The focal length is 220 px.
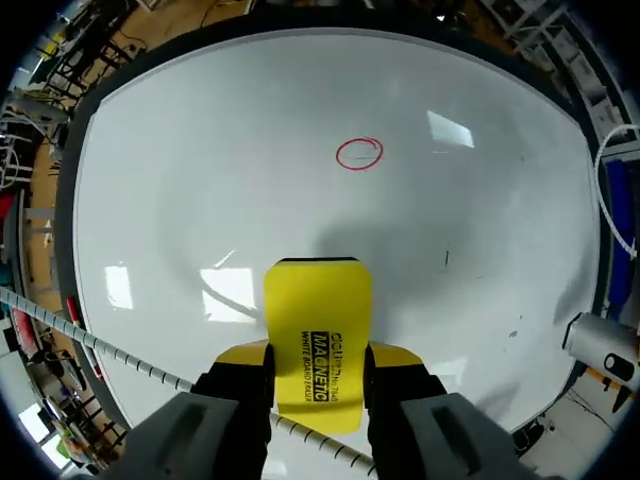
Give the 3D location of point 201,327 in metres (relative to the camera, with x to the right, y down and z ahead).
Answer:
(-0.105, 0.077, 0.167)

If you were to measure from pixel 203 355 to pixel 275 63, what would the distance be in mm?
283

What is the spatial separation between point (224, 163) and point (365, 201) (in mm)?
116

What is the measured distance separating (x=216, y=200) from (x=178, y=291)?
89 millimetres

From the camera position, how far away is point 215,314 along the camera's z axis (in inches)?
6.57

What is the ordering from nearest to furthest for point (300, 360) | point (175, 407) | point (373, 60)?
point (175, 407), point (300, 360), point (373, 60)

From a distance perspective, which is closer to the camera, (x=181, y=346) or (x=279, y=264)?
(x=279, y=264)

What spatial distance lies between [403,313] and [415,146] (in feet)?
0.45

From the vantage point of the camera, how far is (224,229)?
0.17m

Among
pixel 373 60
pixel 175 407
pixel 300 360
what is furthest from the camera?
pixel 373 60

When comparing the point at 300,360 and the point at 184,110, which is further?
the point at 184,110

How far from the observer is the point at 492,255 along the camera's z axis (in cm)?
16.2

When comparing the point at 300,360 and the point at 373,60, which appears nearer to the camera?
the point at 300,360

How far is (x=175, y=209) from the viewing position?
0.542 feet

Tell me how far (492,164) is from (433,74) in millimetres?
106

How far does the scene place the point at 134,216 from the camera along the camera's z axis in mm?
166

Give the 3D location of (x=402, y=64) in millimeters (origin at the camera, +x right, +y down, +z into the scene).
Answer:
(80, -172, 157)

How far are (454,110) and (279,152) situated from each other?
0.17m

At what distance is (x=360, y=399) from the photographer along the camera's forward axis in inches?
3.44

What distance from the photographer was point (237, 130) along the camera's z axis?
163 mm

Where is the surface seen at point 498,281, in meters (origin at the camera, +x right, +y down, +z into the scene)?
(0.171, 0.039, 0.162)

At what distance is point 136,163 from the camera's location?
0.540 feet

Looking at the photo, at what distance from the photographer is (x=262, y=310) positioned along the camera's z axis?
0.17 meters
